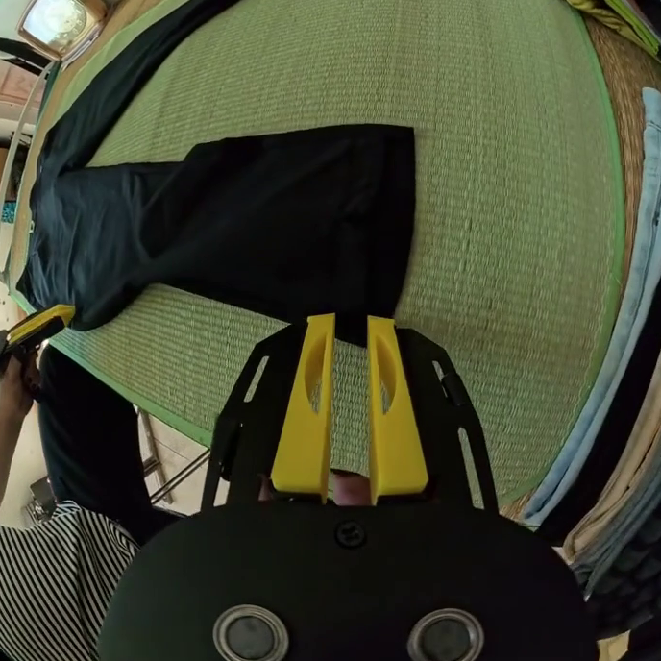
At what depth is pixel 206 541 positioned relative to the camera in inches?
1.67

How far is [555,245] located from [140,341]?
1.177 ft

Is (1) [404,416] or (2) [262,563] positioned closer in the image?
(2) [262,563]

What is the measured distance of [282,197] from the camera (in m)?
0.170

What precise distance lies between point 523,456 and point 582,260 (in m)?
0.140

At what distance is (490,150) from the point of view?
0.422 ft

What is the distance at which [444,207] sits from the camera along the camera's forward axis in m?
0.145

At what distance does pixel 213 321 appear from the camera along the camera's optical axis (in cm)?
20.5

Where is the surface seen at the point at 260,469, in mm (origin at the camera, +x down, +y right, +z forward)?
(35, -18, 62)

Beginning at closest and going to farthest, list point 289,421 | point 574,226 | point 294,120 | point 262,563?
point 262,563
point 289,421
point 574,226
point 294,120

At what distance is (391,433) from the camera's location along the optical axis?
0.070 meters

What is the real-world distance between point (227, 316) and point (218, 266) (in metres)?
0.039

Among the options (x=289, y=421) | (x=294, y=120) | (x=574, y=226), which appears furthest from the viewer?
(x=294, y=120)

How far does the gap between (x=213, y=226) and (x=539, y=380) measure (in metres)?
0.256

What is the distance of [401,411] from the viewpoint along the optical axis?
0.076 meters

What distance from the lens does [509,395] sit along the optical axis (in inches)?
5.83

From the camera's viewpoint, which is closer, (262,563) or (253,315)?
(262,563)

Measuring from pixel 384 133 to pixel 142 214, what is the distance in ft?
0.719

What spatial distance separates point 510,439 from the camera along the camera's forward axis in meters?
0.151

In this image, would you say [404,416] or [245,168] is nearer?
[404,416]

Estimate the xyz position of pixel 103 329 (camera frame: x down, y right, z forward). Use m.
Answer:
(-0.001, -0.276, 0.261)

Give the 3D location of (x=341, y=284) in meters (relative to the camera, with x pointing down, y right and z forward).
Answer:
(-0.029, 0.007, 0.169)

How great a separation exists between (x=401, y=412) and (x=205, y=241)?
0.187 metres
